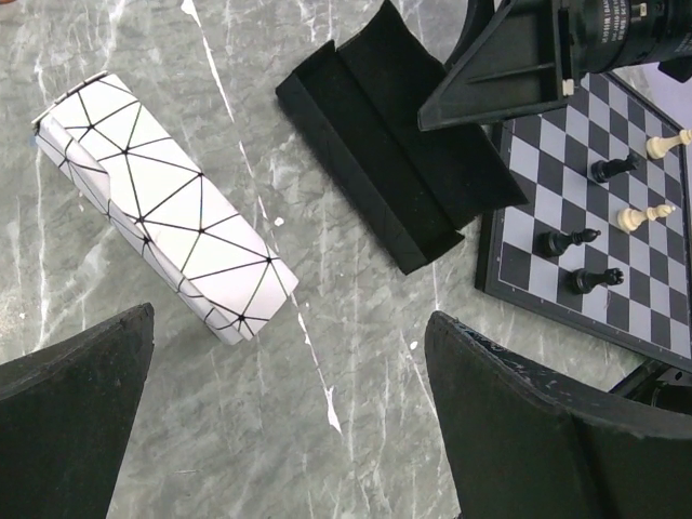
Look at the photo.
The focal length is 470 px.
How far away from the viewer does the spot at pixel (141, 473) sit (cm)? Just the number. 25.1
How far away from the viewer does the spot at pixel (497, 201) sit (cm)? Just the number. 32.8
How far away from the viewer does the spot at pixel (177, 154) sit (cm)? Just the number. 25.9
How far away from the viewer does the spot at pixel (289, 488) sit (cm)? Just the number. 29.6
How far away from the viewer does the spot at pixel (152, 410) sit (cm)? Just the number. 26.0
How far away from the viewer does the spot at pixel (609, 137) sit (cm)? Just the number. 53.0
